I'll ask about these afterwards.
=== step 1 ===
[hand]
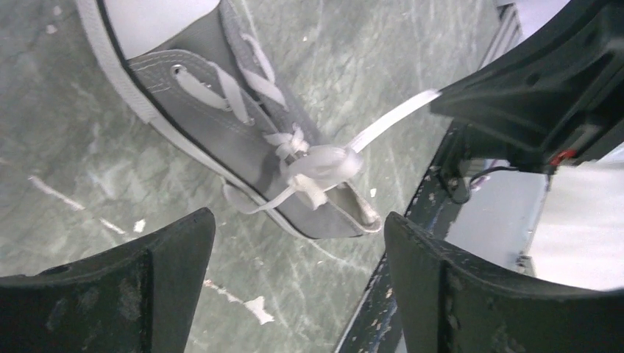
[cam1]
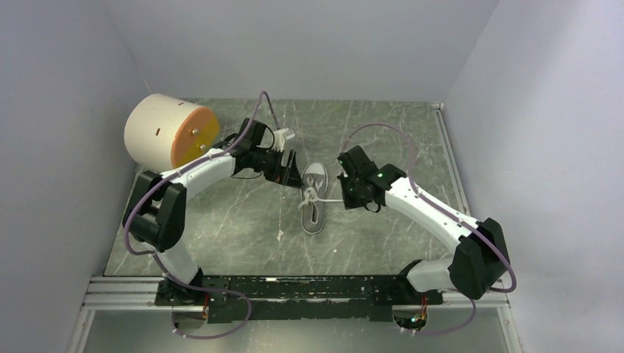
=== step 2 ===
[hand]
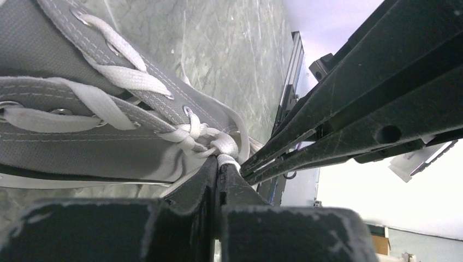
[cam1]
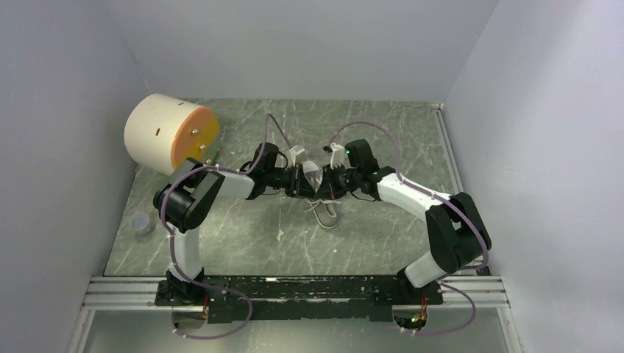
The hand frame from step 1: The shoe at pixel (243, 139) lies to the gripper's left.
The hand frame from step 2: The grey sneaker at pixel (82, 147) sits 11.1 centimetres from the camera.
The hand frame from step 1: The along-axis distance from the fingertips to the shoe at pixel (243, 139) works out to 6.9 centimetres.
